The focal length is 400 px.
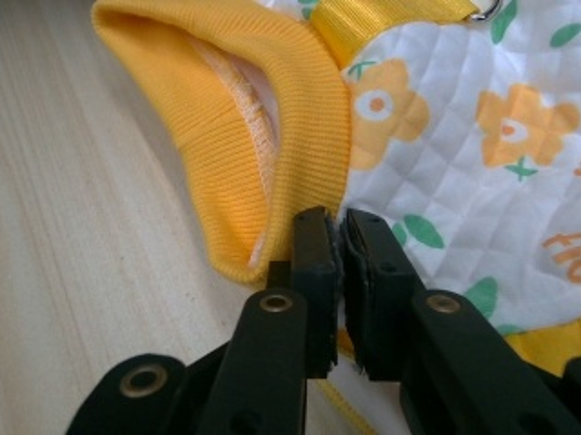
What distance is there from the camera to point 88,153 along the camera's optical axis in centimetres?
15.1

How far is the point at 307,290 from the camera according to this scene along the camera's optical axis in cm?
7.4

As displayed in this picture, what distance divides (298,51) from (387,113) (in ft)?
0.09

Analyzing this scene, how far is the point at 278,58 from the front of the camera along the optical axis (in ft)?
0.31

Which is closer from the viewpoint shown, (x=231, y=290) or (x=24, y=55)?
(x=231, y=290)

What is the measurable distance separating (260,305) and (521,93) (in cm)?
9.9

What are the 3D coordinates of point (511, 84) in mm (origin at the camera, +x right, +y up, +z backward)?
(65, 39, -114)

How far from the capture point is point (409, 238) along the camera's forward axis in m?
0.10

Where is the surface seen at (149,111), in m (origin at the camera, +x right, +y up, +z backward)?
(-0.055, 0.041, -0.154)

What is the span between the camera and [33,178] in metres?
0.15

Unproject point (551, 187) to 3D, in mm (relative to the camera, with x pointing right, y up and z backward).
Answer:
(64, 7, -95)

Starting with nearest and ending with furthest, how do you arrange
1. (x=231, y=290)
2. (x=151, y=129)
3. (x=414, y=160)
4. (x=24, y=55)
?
(x=414, y=160)
(x=231, y=290)
(x=151, y=129)
(x=24, y=55)

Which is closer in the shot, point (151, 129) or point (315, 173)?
point (315, 173)

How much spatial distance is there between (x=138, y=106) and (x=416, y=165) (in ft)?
0.37

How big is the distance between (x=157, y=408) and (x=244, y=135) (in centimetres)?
6.6

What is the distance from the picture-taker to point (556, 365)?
84 millimetres

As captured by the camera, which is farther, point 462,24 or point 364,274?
point 462,24

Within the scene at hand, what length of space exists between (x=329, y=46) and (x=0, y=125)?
139mm

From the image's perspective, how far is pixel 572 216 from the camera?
9.0 centimetres

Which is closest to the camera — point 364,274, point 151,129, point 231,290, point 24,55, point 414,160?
point 364,274

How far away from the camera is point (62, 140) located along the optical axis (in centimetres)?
15.5

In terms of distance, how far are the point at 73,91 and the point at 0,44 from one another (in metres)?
0.05

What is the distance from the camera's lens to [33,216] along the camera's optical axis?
0.14 meters
